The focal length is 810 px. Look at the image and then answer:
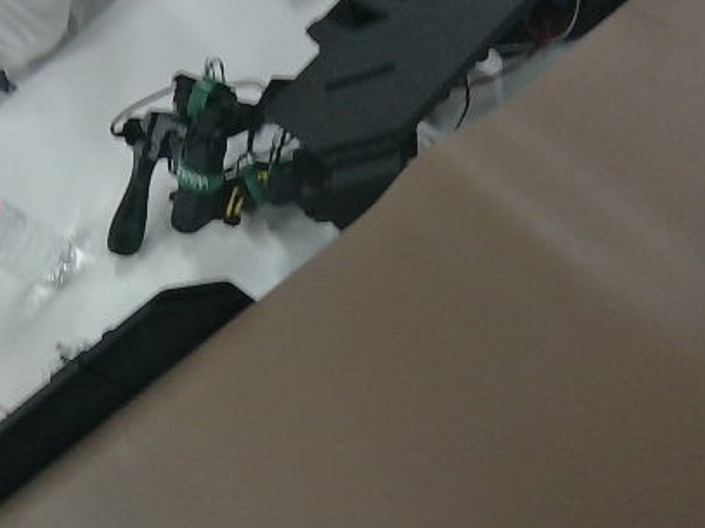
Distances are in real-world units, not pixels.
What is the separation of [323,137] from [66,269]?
382 millimetres

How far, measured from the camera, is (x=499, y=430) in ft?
1.355

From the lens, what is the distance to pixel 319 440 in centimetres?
45.8

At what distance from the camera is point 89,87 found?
0.981 metres

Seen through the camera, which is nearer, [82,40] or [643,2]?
[643,2]

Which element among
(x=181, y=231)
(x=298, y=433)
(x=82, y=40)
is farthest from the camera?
(x=82, y=40)

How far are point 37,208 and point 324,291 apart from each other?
529 millimetres

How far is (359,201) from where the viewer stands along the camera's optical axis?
21.63 inches

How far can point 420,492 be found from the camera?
0.417 meters

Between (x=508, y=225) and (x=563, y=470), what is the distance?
0.140 meters

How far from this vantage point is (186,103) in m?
0.687

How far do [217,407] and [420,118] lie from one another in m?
0.226

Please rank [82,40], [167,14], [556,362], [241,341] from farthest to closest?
[82,40] → [167,14] → [241,341] → [556,362]

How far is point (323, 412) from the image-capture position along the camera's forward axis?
0.465 m

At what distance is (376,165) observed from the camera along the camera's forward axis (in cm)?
52.7

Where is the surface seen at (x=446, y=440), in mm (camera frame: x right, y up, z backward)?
(47, -90, -424)

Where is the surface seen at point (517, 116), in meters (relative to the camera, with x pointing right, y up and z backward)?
(0.099, 0.090, -0.499)

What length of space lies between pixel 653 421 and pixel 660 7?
24.9cm

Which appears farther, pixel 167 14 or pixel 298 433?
pixel 167 14

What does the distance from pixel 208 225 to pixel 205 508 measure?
13.05 inches

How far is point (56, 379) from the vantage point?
512 millimetres

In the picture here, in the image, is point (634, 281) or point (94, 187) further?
point (94, 187)

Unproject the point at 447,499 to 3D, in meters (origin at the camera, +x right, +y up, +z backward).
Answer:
(0.046, -0.116, -0.409)
